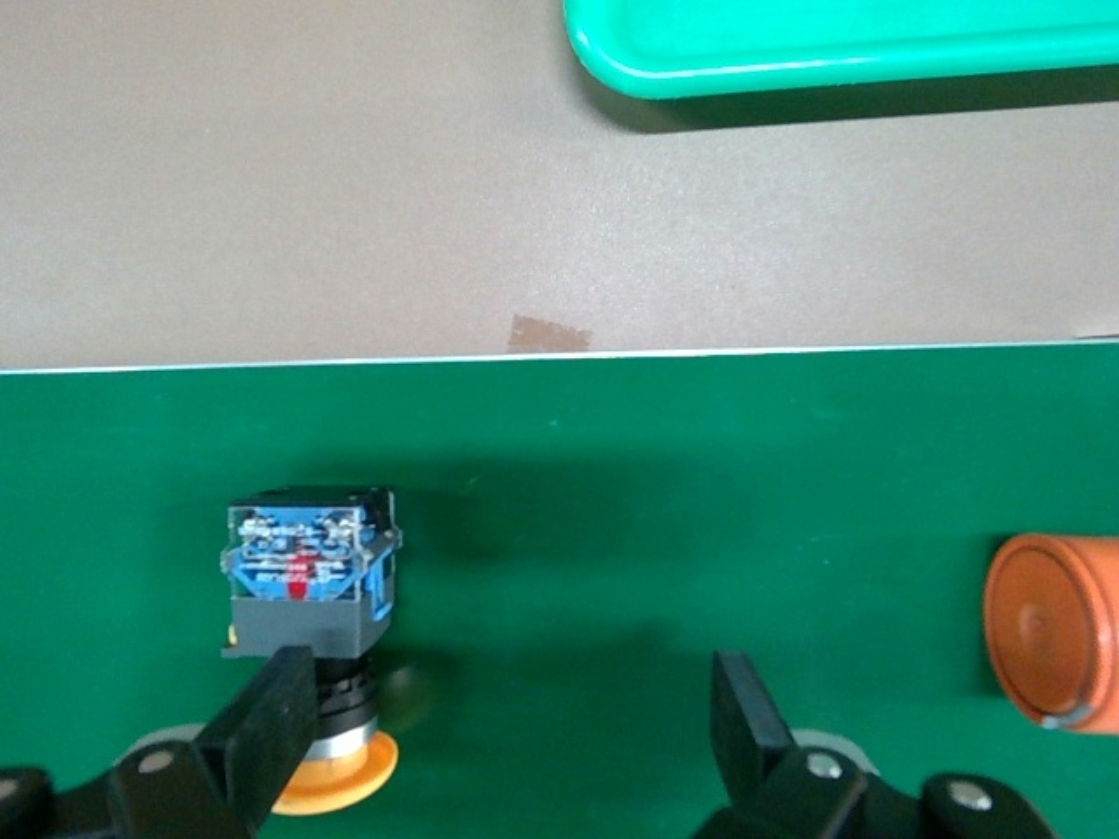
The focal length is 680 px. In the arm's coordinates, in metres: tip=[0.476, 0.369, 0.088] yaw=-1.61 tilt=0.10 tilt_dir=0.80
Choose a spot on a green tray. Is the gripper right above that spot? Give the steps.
Green tray: at (647, 48)
Where the gripper would land: (530, 633)
Error right in the picture ≈ 0.037 m
Error up in the picture ≈ 0.188 m
Picture right, in the arm's axes = (cos(yaw), sin(yaw)) = (cos(-1.61), sin(-1.61)) = (-0.039, -0.999)
Picture up, in the arm's axes = (-sin(yaw), cos(yaw)) = (0.999, -0.039)
Move = error right × picture right + error up × picture up = 0.037 × (-0.039, -0.999) + 0.188 × (0.999, -0.039) = (0.186, -0.044) m
New position = tip + move = (0.476, 0.369) + (0.186, -0.044) = (0.662, 0.325) m
Length of the move = √(0.186² + (-0.044)²) = 0.191 m
Lined up (within 0.02 m)? 0.191 ≥ 0.02, so no
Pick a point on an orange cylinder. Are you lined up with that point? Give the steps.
Orange cylinder: at (1051, 598)
Where the gripper would land: (530, 633)
Error right in the picture ≈ 0.125 m
Error up in the picture ≈ 0.018 m
Picture right, in the arm's axes = (cos(yaw), sin(yaw)) = (cos(-1.61), sin(-1.61)) = (-0.039, -0.999)
Picture up, in the arm's axes = (-sin(yaw), cos(yaw)) = (0.999, -0.039)
Move = error right × picture right + error up × picture up = 0.125 × (-0.039, -0.999) + 0.018 × (0.999, -0.039) = (0.013, -0.126) m
New position = tip + move = (0.476, 0.369) + (0.013, -0.126) = (0.489, 0.243) m
Length of the move = √(0.013² + (-0.126)²) = 0.127 m
Lined up (within 0.02 m)? 0.127 ≥ 0.02, so no
